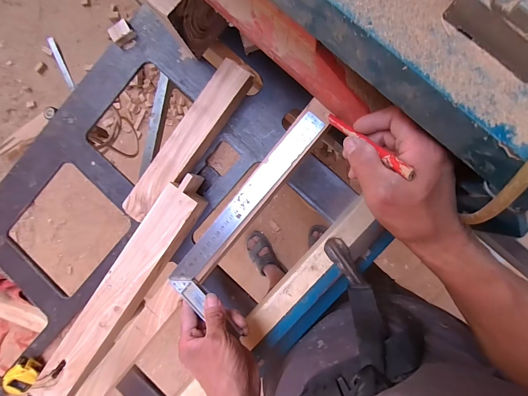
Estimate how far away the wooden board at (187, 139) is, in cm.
46.7
